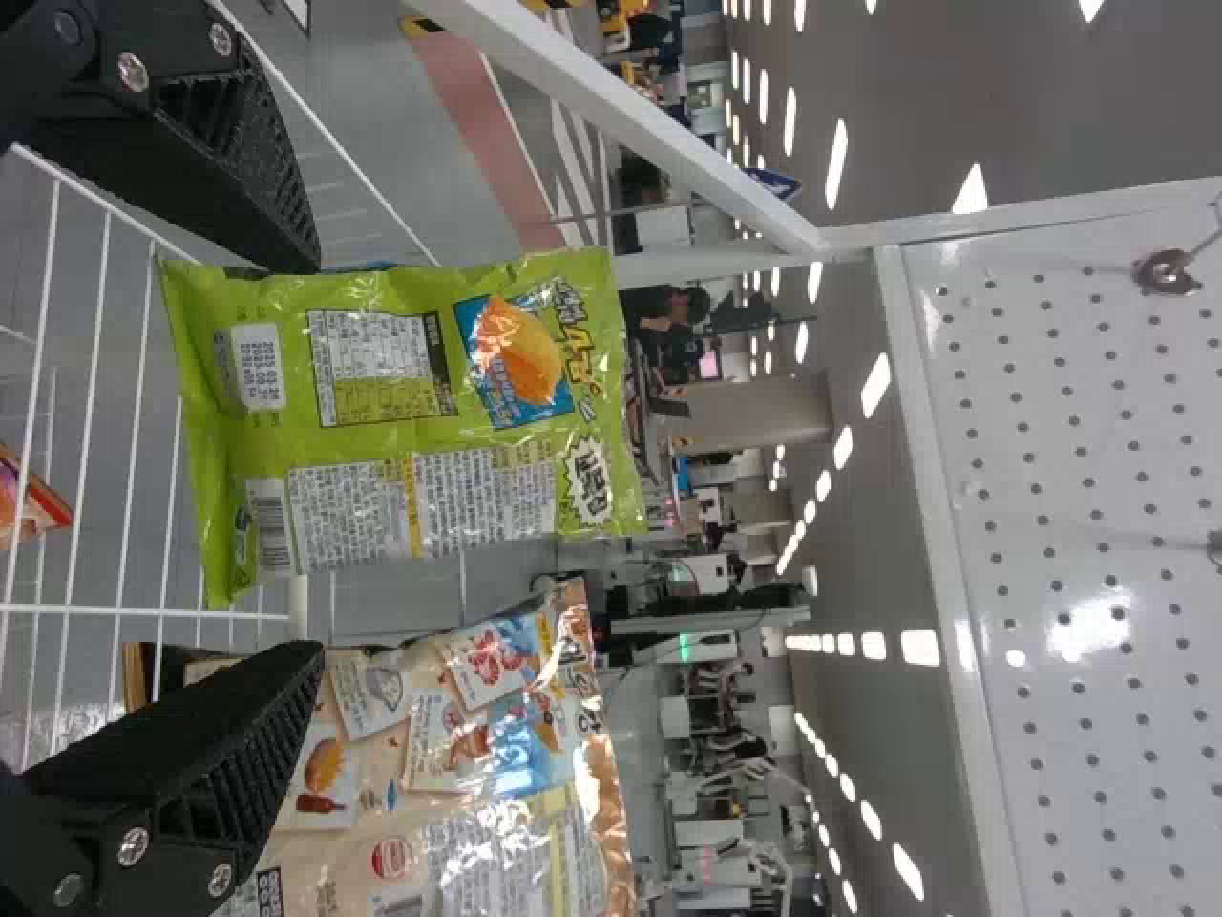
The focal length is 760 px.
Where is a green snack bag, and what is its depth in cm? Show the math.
Pixel: (401, 411)
Endpoints: (188, 435), (623, 373)
Size in pixels = sqrt((623 - 188)**2 + (435 - 373)**2) = 439 px
Real size ~ 21.9 cm
Depth = focal length * real size / size in pixels = 760 * 21.9 / 439 = 37.9 cm
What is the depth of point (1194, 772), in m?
0.34
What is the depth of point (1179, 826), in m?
0.33
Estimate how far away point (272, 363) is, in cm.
34.6
